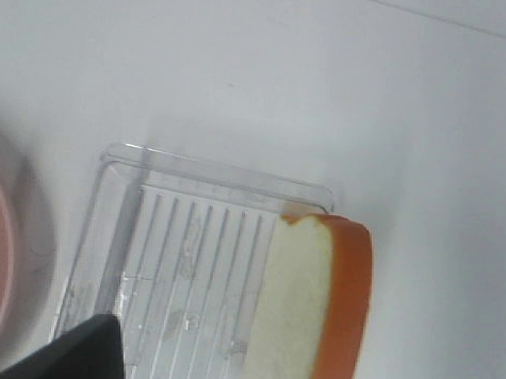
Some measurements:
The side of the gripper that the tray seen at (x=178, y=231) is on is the left.
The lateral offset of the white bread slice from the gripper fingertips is 0.4 cm left.
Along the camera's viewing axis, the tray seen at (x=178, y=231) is 34.1 cm out.
